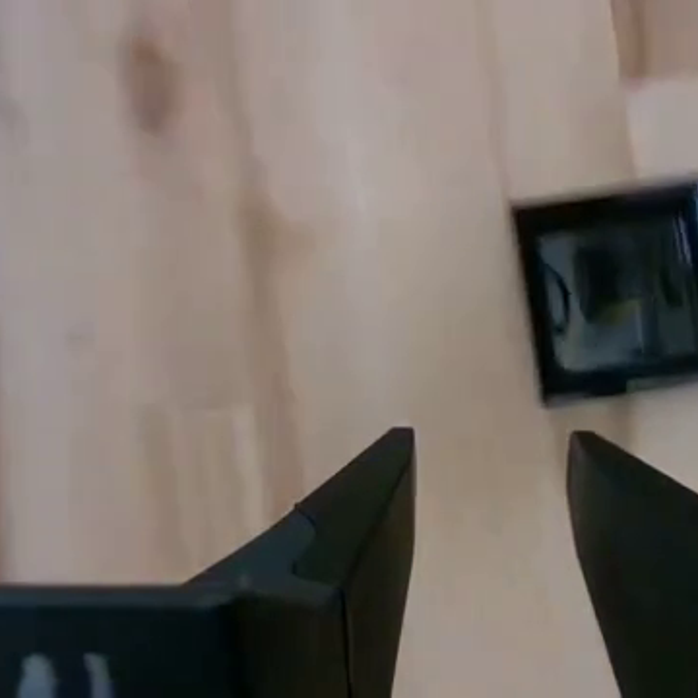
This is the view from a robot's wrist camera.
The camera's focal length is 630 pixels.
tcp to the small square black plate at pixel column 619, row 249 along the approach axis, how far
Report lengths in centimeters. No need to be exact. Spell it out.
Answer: ten centimetres
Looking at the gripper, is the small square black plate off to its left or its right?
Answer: right
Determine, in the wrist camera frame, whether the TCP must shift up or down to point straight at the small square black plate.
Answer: up
